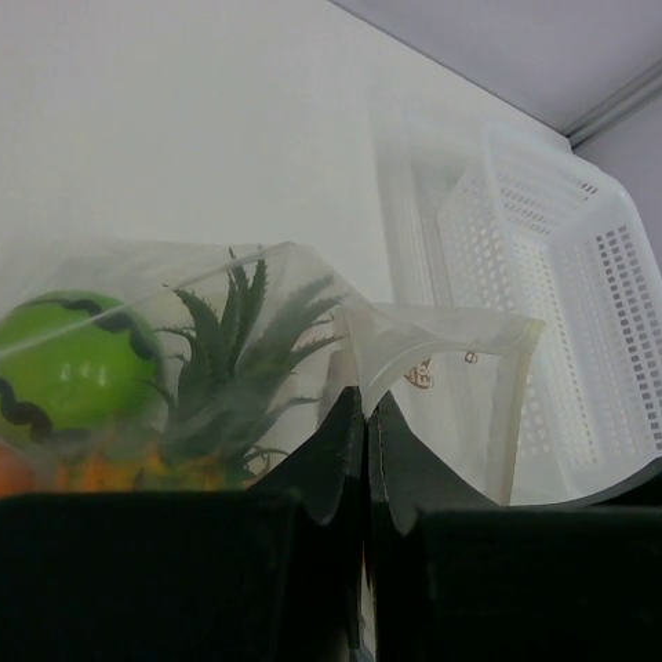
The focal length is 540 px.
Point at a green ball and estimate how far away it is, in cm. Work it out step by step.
Location: (72, 375)
Edges: (47, 293), (85, 433)
Span in pixels = sqrt((85 - 47)**2 + (433 - 293)**2) = 145 px
True span ~ 8.2 cm
Depth = focal length * true span / span in pixels = 540 * 8.2 / 145 = 30.5 cm
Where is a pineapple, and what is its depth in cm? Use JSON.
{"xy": [222, 407], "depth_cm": 34.2}
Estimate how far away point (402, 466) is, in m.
0.089
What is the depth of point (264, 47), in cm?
49.5
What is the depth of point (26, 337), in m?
0.288
